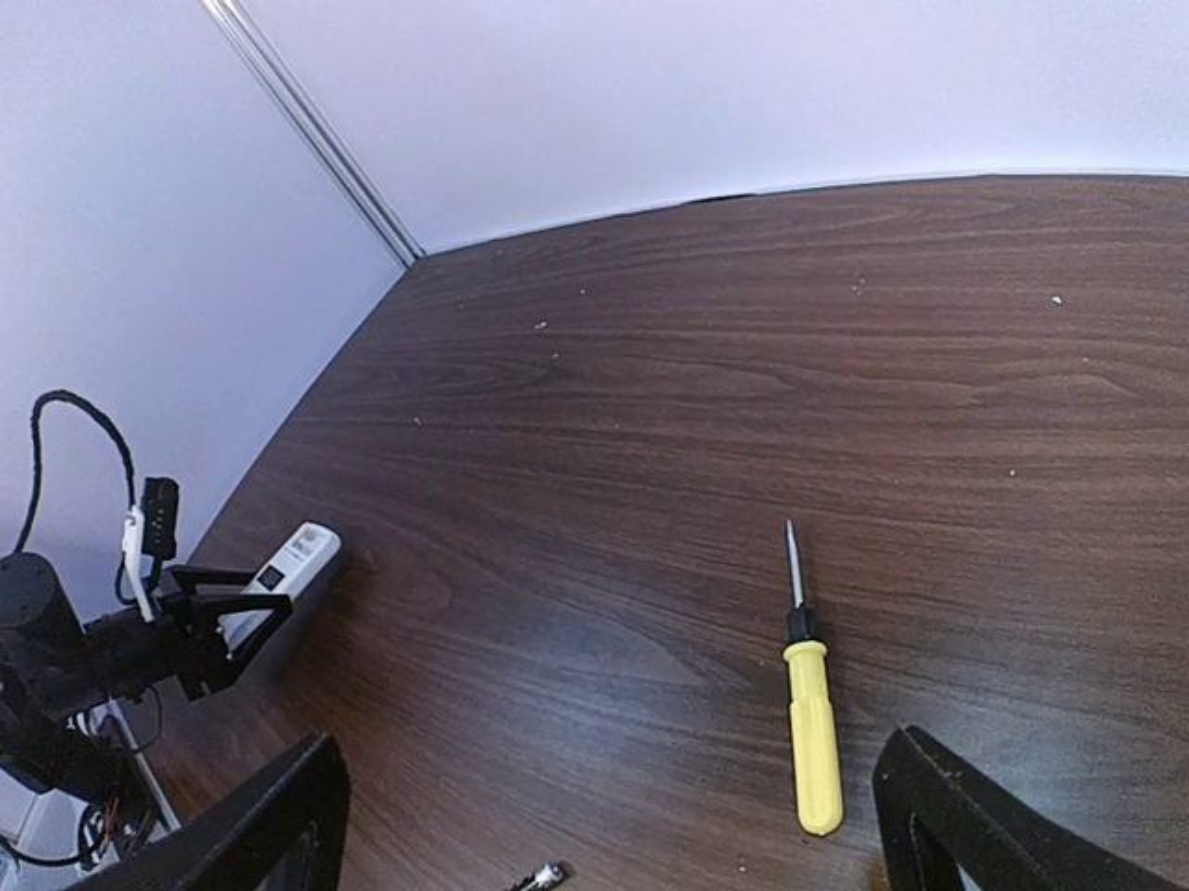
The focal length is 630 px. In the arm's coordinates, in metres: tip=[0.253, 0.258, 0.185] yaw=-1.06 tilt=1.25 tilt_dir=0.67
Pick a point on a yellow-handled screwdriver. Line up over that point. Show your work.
Yellow-handled screwdriver: pixel (810, 713)
Going straight down, the gripper lands at: (818, 862)
Gap right in the picture ≈ 0.009 m
Gap up in the picture ≈ 0.059 m
Picture right, in the arm's axes = (cos(yaw), sin(yaw)) = (cos(-1.06), sin(-1.06)) = (0.489, -0.872)
Picture up, in the arm's axes = (-sin(yaw), cos(yaw)) = (0.872, 0.489)
Move = gap right * picture right + gap up * picture up = 0.009 * (0.489, -0.872) + 0.059 * (0.872, 0.489) = (0.056, 0.021) m
New position = tip + move = (0.253, 0.258) + (0.056, 0.021) = (0.309, 0.279) m
Distance to move = sqrt(0.056^2 + 0.021^2) = 0.060 m
Already lined up (within 0.02 m)? 0.060 >= 0.02, so no
